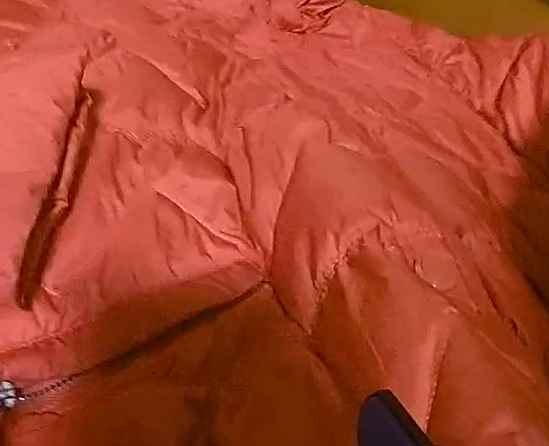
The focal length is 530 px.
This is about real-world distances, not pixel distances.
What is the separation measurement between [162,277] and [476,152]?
0.245 meters

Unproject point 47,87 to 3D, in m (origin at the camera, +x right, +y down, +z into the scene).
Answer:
(-0.091, -0.058, 0.202)

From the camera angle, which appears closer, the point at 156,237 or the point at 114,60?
the point at 156,237

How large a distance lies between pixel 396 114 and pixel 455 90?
14.4cm

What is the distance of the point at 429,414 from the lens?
0.133m

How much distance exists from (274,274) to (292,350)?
0.126ft

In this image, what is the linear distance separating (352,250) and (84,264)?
103mm

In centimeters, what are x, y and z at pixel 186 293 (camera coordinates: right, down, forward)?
(-3.5, 2.8, 20.9)

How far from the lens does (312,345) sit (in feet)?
0.625

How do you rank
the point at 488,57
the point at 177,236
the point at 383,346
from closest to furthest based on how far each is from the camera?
the point at 383,346, the point at 177,236, the point at 488,57

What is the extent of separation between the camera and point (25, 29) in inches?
12.56

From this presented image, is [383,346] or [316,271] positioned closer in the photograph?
[383,346]

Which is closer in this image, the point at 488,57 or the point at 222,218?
the point at 222,218

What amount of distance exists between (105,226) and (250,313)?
71mm

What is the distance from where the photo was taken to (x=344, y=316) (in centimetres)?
17.8

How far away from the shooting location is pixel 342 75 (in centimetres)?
41.0

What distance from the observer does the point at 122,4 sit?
387 mm

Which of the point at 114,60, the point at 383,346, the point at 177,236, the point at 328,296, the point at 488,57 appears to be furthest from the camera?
the point at 488,57

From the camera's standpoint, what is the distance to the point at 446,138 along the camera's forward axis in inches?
13.72

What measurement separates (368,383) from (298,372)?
3.3 cm

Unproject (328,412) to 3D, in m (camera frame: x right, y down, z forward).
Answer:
(0.020, 0.062, 0.169)

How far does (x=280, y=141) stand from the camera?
261mm

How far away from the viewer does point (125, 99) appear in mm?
272
